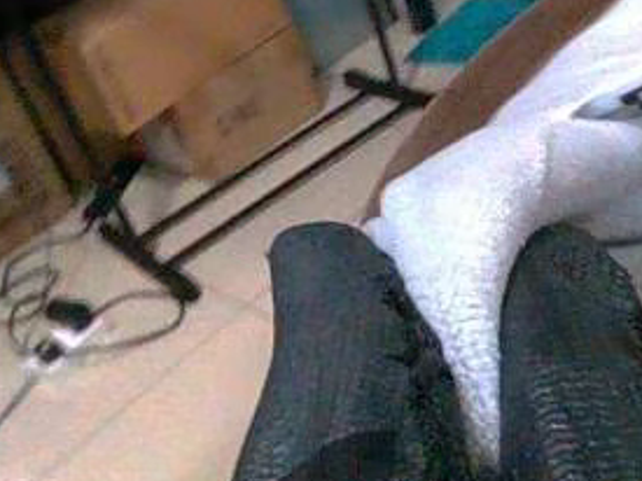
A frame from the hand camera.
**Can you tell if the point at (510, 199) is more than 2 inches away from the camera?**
yes

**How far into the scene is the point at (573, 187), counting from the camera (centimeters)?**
That's 9 centimeters.

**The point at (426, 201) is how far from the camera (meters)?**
About 0.08 meters.

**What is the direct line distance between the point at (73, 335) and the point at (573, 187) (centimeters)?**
My estimate is 156 centimeters.

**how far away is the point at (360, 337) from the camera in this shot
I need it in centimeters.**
About 7 centimeters from the camera.

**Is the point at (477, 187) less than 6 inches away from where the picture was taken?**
yes

